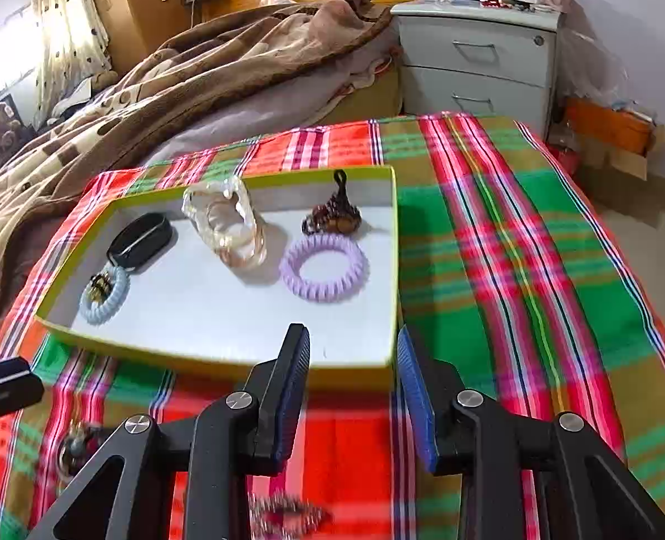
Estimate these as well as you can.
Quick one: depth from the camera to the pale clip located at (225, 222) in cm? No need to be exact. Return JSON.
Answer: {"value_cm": 23}
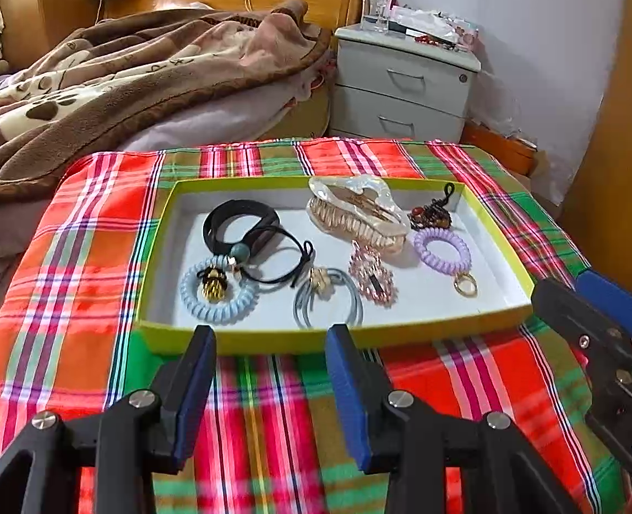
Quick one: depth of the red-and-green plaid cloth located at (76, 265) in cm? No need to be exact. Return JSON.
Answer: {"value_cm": 23}
